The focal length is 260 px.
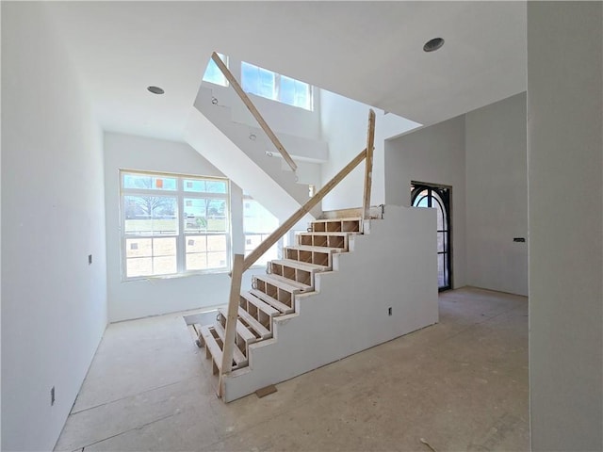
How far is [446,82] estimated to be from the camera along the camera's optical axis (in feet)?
9.15

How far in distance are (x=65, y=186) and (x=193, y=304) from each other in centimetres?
297

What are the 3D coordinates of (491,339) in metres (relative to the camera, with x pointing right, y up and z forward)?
(2.26, -1.35, 3.13)

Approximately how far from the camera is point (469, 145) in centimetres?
577

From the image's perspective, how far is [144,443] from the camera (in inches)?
67.8

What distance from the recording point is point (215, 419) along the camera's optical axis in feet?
6.31

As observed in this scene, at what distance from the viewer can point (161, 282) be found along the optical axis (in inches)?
170

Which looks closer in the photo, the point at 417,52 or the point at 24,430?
the point at 24,430

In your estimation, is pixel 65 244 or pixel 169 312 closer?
pixel 65 244

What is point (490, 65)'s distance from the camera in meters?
2.50

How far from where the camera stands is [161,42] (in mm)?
2145

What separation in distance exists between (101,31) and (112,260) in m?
3.12

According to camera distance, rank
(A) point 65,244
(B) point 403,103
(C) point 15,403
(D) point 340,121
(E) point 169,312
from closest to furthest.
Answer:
(C) point 15,403 → (A) point 65,244 → (B) point 403,103 → (E) point 169,312 → (D) point 340,121

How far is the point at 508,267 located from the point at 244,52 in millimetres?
5910

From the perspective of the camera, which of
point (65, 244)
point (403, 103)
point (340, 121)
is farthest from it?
point (340, 121)

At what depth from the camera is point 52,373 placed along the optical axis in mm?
1697

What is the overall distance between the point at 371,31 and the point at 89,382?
3911 millimetres

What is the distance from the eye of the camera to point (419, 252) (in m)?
3.56

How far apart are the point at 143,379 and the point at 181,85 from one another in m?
2.94

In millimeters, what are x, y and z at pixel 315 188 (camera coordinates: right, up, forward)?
(306, 834, 5895)

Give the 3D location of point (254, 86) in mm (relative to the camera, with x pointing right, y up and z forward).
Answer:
(-943, 2829, 5320)

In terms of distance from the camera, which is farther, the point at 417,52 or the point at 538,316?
the point at 417,52

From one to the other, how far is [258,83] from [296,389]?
538 cm
